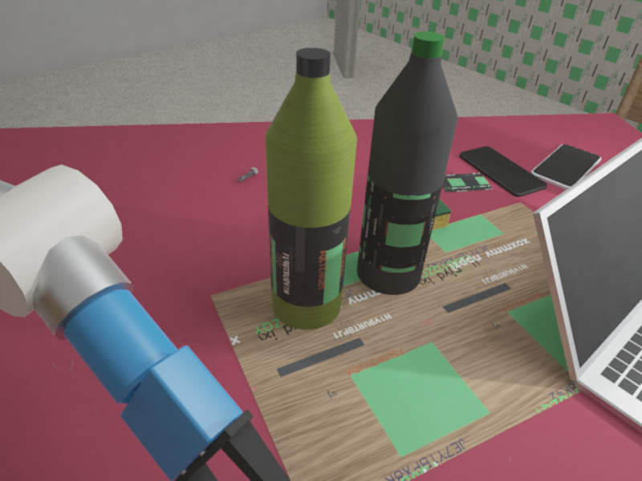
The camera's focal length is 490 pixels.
| the bottle located at [309, 196] range from camera | 0.460 metres |
| the spot at pixel [515, 437] z distance from camera | 0.486 metres |
| distance camera to the spot at pixel [95, 294] | 0.316 metres |
| depth at the phone located at [566, 166] | 0.894 metres |
| camera-to-spot at pixel [496, 428] distance | 0.492 metres |
| depth to the spot at pixel [401, 106] | 0.486 metres |
| 3D dist the phone located at [566, 166] to the spot at pixel [20, 177] | 0.957 metres |
